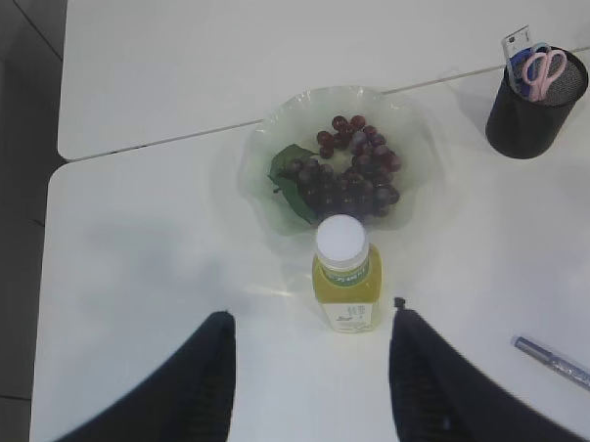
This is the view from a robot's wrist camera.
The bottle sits 35.5 cm from the camera.
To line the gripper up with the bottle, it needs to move 2.8 cm to the right.
